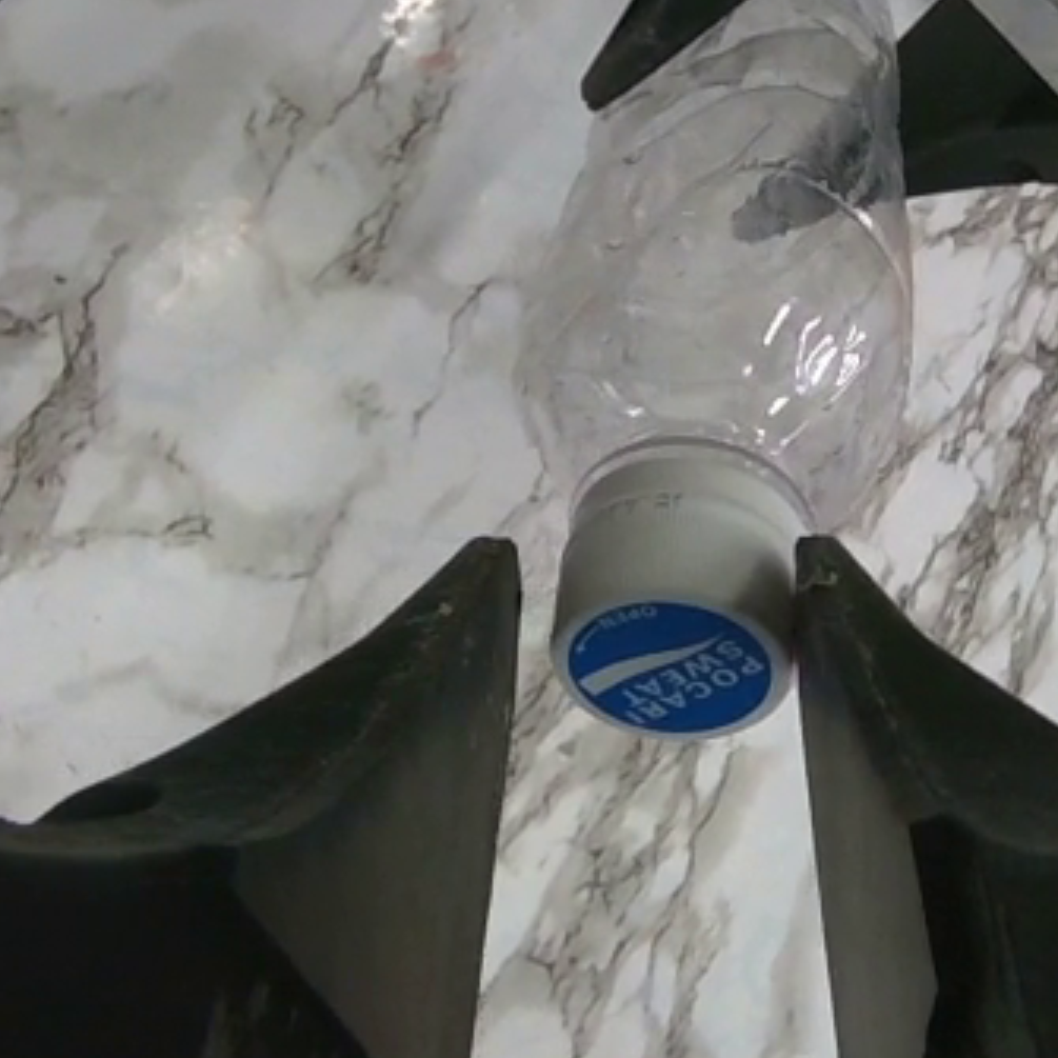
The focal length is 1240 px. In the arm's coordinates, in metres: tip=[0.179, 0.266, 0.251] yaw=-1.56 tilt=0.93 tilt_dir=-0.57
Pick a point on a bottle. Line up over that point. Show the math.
Bottle: pixel (718, 301)
Spot straight below the gripper: (652, 568)
Offset right in the picture ≈ 0.021 m
Offset up in the picture ≈ 0.030 m
Picture right, in the arm's axes = (cos(yaw), sin(yaw)) = (cos(-1.56), sin(-1.56)) = (0.011, -1.000)
Picture up, in the arm's axes = (-sin(yaw), cos(yaw)) = (1.000, 0.011)
Move = offset right · picture right + offset up · picture up = 0.021 · (0.011, -1.000) + 0.030 · (1.000, 0.011) = (0.030, -0.021) m
Goal = tip + move = (0.179, 0.266) + (0.030, -0.021) = (0.209, 0.245) m
Length of the move = √(0.030² + (-0.021)²) = 0.037 m
Lined up to begin with (within 0.02 m)? 0.037 ≥ 0.02, so no
